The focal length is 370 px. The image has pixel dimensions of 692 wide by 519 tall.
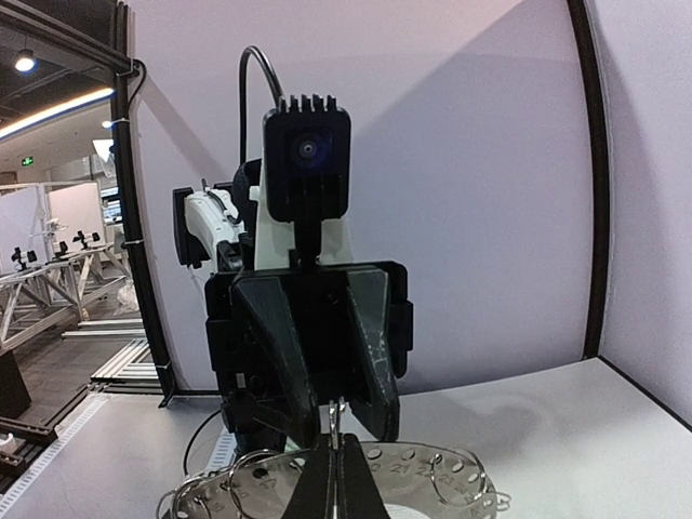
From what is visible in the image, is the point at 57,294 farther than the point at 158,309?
Yes

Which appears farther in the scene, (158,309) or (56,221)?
(56,221)

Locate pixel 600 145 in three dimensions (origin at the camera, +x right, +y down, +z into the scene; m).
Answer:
(0.583, -0.253, 0.648)

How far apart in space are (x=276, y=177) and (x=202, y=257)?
1.284 ft

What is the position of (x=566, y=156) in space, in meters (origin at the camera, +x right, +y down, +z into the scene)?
(0.498, -0.225, 0.677)

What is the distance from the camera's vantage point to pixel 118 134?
653 mm

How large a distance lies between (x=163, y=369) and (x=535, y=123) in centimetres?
97.3

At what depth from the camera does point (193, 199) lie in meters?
0.480

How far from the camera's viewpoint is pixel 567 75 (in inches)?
24.84

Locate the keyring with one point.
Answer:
(437,475)

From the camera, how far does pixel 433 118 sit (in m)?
0.657

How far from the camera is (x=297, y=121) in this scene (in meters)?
0.142

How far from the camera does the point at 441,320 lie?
0.745m

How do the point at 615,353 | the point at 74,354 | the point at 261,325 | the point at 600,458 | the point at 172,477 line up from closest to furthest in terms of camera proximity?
the point at 261,325 → the point at 600,458 → the point at 172,477 → the point at 615,353 → the point at 74,354

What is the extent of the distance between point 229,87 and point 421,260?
0.506 m

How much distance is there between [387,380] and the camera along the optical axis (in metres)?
0.116

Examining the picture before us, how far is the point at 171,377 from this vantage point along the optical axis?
768mm

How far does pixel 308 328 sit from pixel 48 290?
15.849 feet
